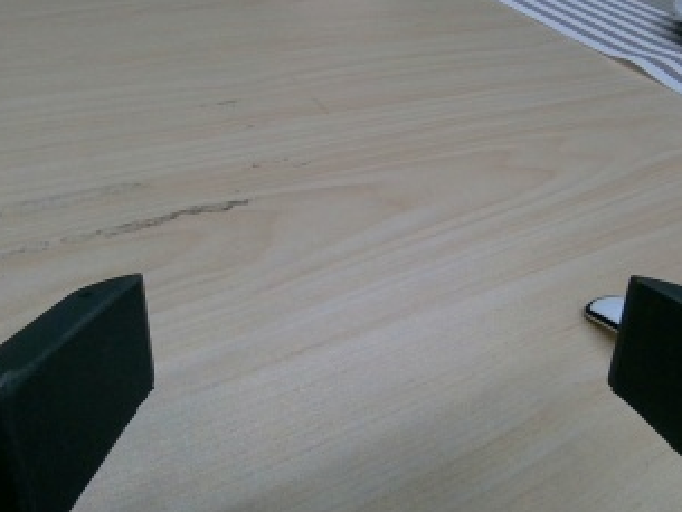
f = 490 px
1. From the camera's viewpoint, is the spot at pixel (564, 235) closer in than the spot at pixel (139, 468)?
nope
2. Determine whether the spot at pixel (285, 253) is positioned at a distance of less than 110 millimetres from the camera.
nope
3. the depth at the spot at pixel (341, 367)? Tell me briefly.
I'd say 141 millimetres.
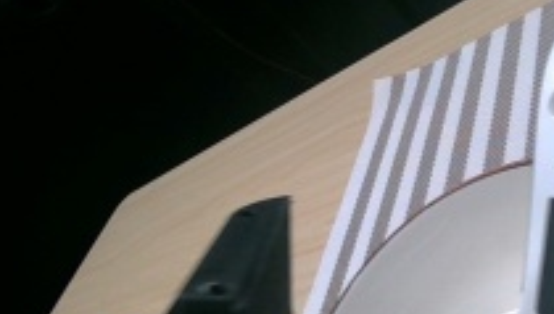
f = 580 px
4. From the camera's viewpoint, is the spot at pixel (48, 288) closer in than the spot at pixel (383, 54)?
nope
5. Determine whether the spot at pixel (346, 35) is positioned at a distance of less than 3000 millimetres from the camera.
yep
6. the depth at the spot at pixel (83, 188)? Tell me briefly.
I'd say 1410 millimetres.
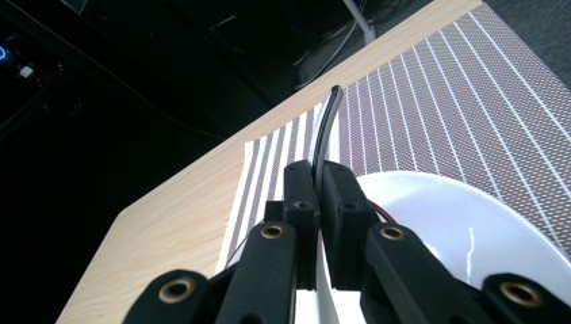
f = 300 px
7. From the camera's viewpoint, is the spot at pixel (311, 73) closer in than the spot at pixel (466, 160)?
nope
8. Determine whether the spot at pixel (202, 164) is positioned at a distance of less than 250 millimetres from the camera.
nope
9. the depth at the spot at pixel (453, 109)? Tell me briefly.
I'd say 219 millimetres.
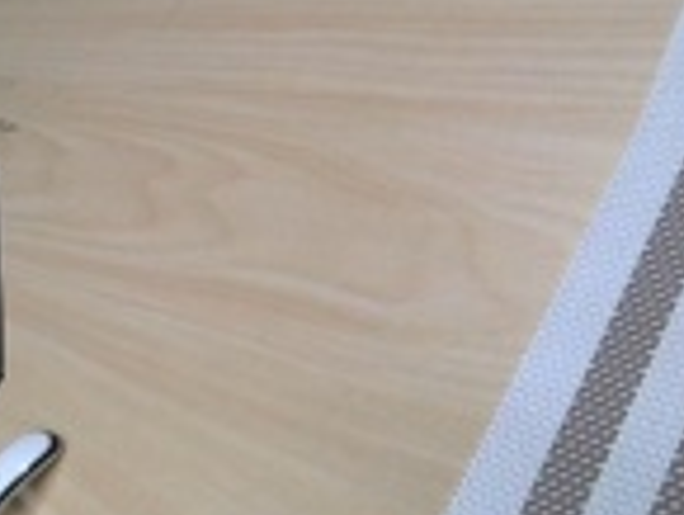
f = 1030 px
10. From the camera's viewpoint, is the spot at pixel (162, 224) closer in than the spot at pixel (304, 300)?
nope
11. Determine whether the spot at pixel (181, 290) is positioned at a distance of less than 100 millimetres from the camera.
nope
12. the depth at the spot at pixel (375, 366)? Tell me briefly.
I'd say 239 millimetres.
